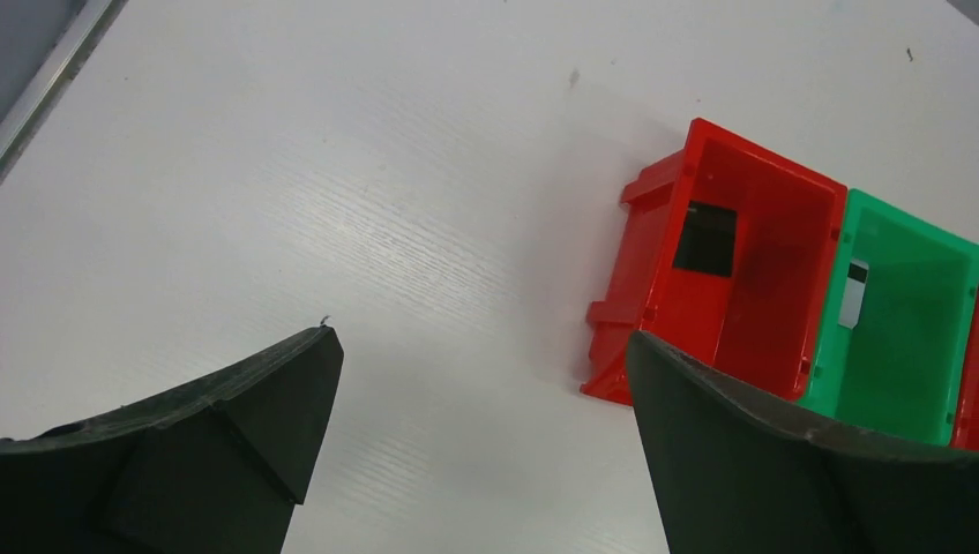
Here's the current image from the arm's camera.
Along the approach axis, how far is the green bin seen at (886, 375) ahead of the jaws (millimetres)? 102 mm from the fingertips.
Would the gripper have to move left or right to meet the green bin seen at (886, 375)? right
